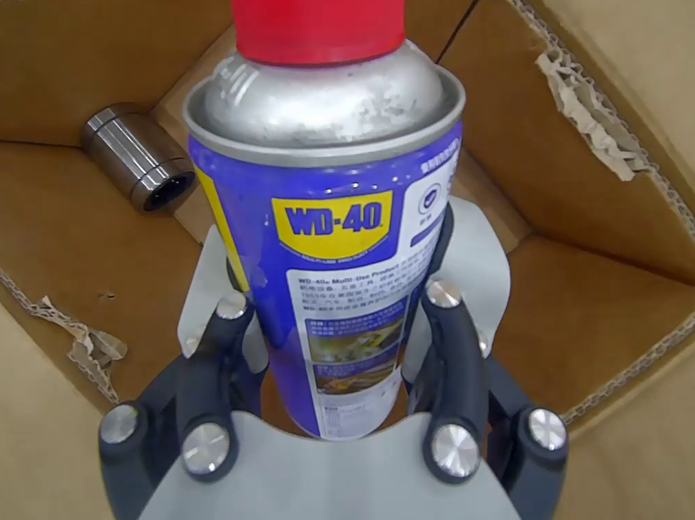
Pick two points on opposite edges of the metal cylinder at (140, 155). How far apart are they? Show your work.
Physical size ≈ 5.3 cm
Endpoints: (112, 181), (167, 133)
Apparent size = √((167 - 112)² + (181 - 133)²) = 73 px
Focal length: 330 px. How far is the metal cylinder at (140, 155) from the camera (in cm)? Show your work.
Depth = focal length · physical size / apparent size = 330 · 5.3 / 73 = 24.0 cm
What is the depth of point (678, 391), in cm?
10.3
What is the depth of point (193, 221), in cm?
28.2
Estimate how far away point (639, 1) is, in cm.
8.8
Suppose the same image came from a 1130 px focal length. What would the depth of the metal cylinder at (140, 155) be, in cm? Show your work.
Depth = focal length · physical size / apparent size = 1130 · 5.3 / 73 = 82.0 cm
